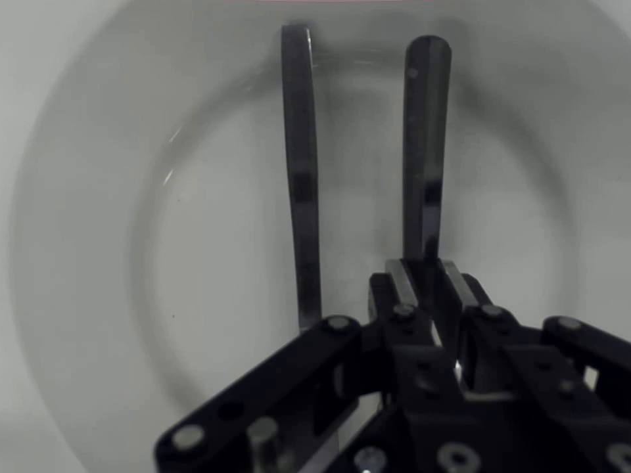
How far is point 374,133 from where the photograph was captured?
0.177 m

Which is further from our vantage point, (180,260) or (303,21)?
(180,260)

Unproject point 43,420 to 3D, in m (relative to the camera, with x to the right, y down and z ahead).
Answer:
(-0.122, 0.083, 0.208)

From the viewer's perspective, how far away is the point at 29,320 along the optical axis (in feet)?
0.596

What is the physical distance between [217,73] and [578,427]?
0.158m

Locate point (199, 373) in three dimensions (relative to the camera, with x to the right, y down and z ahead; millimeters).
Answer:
(-49, 59, 195)

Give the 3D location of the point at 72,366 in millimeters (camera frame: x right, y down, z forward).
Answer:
(-98, 53, 186)

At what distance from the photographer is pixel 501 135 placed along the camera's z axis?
0.173m

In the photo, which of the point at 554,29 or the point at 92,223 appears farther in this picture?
the point at 92,223

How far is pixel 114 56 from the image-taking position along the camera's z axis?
16.4cm

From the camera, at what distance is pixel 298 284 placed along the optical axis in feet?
0.570

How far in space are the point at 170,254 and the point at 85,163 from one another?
47mm

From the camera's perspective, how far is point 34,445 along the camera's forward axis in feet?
0.688

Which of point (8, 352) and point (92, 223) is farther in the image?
point (8, 352)

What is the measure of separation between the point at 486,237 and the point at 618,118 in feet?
0.205

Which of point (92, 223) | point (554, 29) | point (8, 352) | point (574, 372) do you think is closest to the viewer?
point (574, 372)

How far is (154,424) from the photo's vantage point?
192 mm

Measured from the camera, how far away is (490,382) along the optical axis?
0.360 ft

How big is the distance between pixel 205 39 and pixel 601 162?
0.503 feet

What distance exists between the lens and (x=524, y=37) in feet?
0.520

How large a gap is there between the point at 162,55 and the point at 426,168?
0.342ft

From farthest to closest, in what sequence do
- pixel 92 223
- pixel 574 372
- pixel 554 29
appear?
pixel 92 223 → pixel 554 29 → pixel 574 372

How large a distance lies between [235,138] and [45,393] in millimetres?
127
